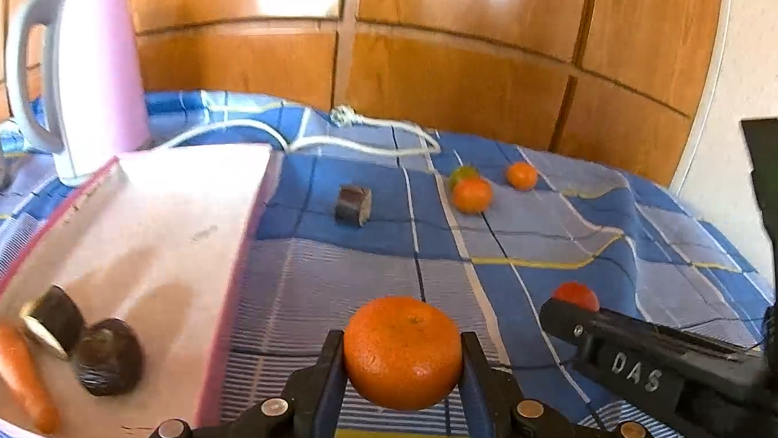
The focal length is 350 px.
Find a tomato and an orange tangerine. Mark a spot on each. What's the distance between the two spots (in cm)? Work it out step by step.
Tomato: pixel (576, 296), depth ≈ 16.8 cm
Orange tangerine: pixel (402, 350), depth ≈ 9.8 cm
Gap in the image plane ≈ 9.2 cm
Depth gap = 16.8 - 9.8 = 7.0 cm
Distance = sqrt(gap in the image plane^2 + depth gap^2) = sqrt(9.2^2 + 7.0^2) = 11.6 cm
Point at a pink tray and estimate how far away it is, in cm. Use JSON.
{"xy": [175, 215], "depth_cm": 24.9}
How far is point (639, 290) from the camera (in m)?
0.276
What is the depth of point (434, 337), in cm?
10.4
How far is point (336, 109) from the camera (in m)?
0.503
